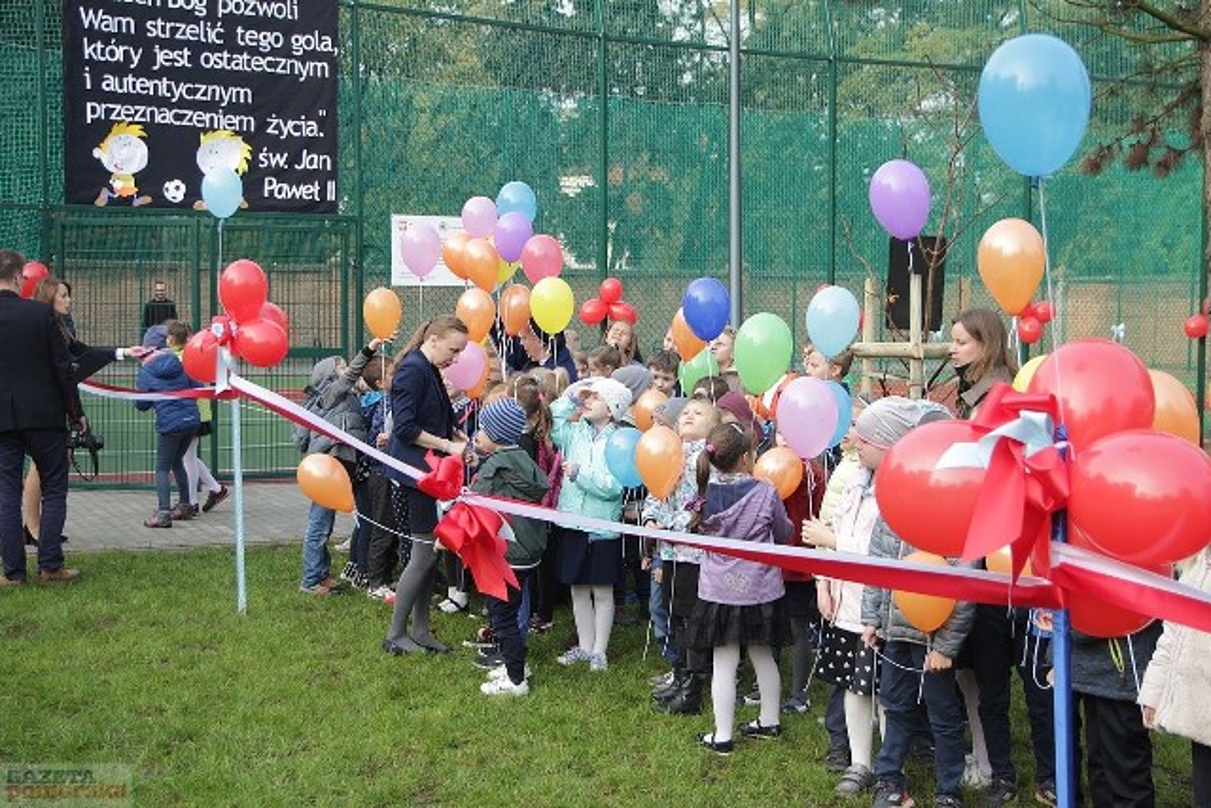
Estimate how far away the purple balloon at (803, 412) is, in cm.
539.5
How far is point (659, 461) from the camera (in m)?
5.668
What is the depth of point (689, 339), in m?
7.953
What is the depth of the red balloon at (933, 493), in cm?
282.4
